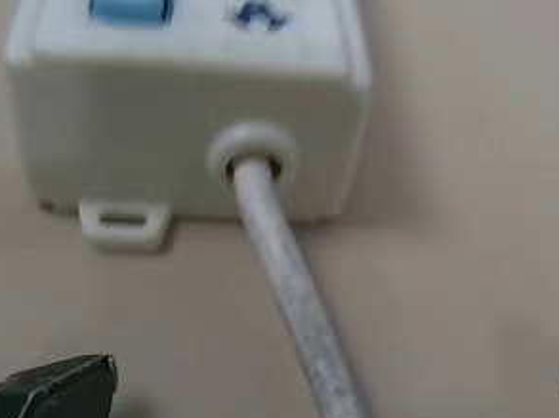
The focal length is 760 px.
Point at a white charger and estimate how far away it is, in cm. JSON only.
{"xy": [187, 37], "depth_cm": 12.3}
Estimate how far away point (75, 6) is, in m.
0.125
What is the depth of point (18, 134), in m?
0.128
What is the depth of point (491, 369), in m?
0.134
